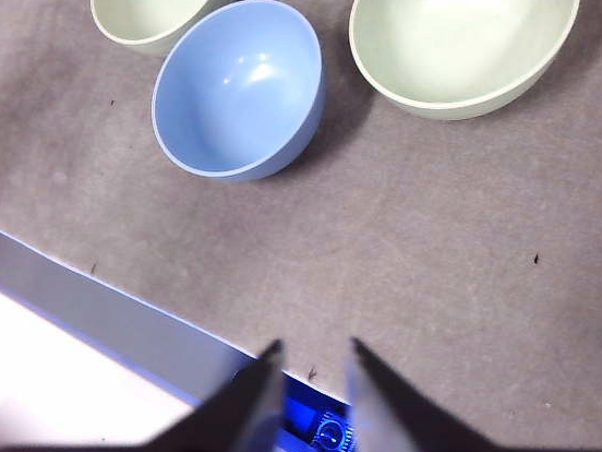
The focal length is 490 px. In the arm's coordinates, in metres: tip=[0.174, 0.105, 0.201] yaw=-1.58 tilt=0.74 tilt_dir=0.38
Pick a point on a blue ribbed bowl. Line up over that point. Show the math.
Blue ribbed bowl: at (237, 88)
Spot straight below the gripper: (414, 388)
Error right in the picture ≈ -0.132 m
Error up in the picture ≈ 0.239 m
Picture right, in the arm's axes = (cos(yaw), sin(yaw)) = (cos(-1.58), sin(-1.58)) = (-0.009, -1.000)
Picture up, in the arm's axes = (-sin(yaw), cos(yaw)) = (1.000, -0.009)
Move = error right · picture right + error up · picture up = -0.132 · (-0.009, -1.000) + 0.239 · (1.000, -0.009) = (0.240, 0.130) m
New position = tip + move = (0.174, 0.105) + (0.240, 0.130) = (0.414, 0.235) m
Distance to move = √(0.240² + 0.130²) = 0.273 m
Lined up already (within 0.02 m)? 0.273 ≥ 0.02, so no
